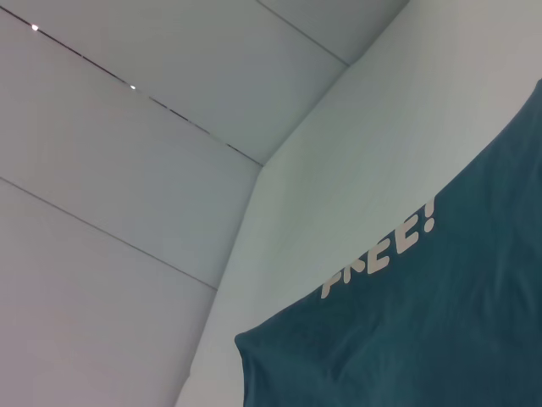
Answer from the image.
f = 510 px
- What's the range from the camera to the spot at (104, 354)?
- I'd estimate 37.7 inches.
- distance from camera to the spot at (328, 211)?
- 29.3 inches from the camera.
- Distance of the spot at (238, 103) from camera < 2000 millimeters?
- yes
